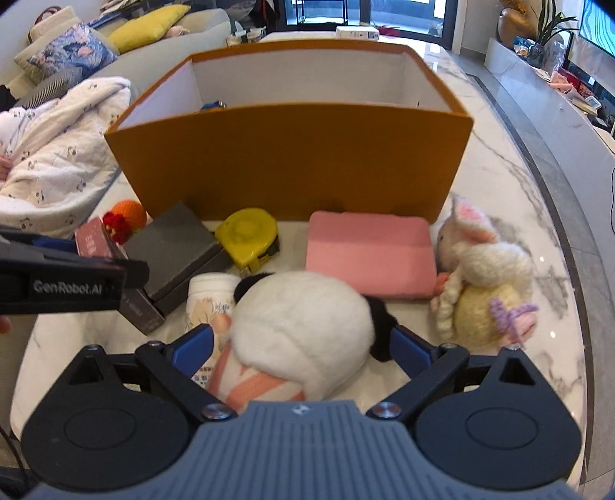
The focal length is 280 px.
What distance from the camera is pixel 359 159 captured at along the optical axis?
195 millimetres

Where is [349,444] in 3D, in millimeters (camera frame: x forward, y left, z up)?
(45, -9, -35)

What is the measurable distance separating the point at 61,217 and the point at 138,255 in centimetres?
50.0

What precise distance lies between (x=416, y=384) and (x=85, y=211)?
2.446 ft

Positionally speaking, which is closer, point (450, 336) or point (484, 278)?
point (484, 278)

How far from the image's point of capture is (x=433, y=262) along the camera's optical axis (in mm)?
200

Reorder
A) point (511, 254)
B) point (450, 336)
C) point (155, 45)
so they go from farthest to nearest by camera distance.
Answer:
point (155, 45)
point (450, 336)
point (511, 254)

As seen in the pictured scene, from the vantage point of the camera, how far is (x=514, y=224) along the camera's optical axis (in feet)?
0.792

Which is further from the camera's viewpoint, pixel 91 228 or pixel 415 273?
pixel 415 273

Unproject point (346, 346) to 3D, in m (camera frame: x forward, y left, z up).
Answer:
(0.136, -0.021, -0.043)

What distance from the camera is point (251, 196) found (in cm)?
23.3

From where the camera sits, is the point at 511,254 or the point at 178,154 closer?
the point at 511,254

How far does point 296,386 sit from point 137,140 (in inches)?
8.04

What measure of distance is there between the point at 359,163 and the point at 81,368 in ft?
0.655

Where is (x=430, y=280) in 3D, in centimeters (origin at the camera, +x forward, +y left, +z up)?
(19.4, -9.2, -1.6)

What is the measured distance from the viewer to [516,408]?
4.7cm

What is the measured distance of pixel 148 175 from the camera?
0.703 feet

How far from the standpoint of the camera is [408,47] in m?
0.261

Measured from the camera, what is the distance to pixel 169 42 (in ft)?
2.842

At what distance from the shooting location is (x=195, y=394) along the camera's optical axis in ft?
0.200

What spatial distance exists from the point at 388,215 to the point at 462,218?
66mm

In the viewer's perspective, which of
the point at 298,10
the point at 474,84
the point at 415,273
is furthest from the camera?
the point at 298,10

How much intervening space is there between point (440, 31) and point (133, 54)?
8.433ft
